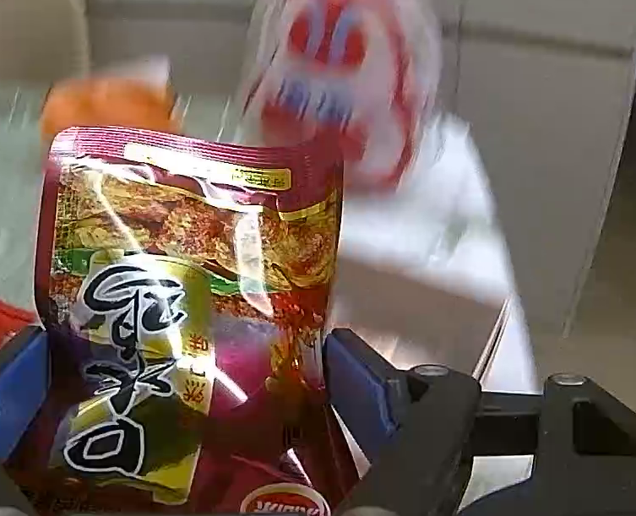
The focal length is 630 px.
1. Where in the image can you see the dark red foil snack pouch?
(190, 296)
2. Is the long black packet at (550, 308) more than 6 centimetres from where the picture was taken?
not in frame
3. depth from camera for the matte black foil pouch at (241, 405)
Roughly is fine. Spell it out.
matte black foil pouch not visible
